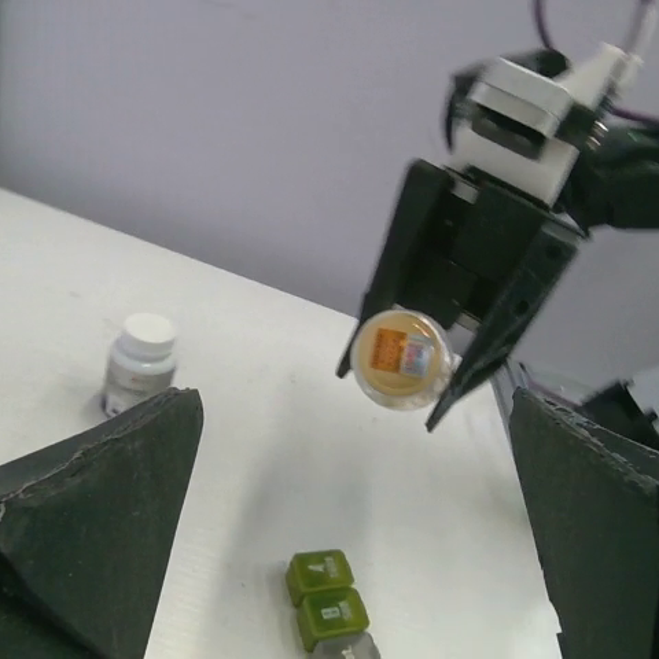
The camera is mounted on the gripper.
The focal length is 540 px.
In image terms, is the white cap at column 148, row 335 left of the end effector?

yes

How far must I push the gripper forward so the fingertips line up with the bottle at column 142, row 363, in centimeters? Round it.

about 16 centimeters

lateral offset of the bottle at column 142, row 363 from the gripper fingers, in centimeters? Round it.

left: 16 centimeters

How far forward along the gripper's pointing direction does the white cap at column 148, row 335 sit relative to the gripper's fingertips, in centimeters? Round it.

about 17 centimeters

